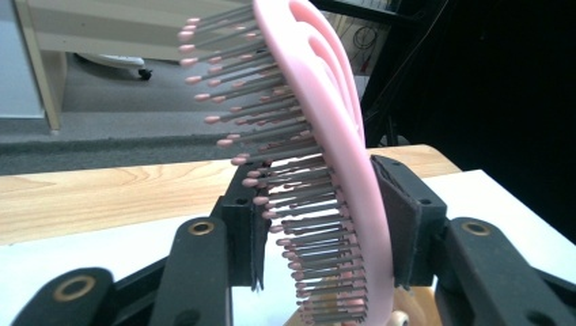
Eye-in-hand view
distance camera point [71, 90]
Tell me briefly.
About 137.7 cm from the camera.

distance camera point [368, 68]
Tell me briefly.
About 164.8 cm from the camera.

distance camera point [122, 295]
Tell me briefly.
About 6.0 cm from the camera.

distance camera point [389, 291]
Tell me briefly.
About 7.8 cm from the camera.

